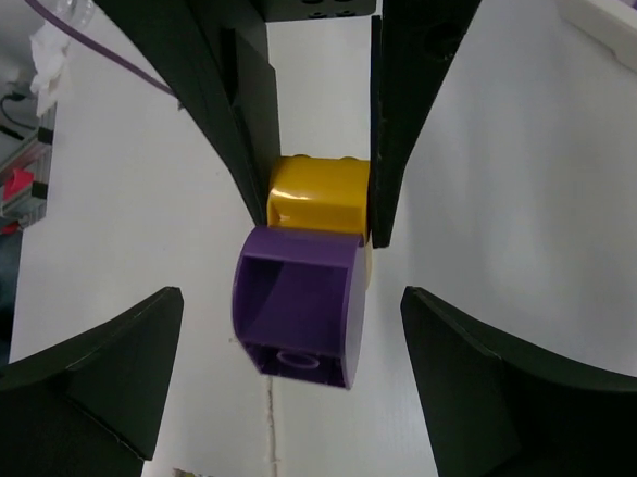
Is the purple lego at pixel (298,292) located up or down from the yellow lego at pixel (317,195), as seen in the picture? Down.
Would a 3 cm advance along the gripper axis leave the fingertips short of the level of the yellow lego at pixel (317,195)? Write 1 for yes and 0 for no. 0
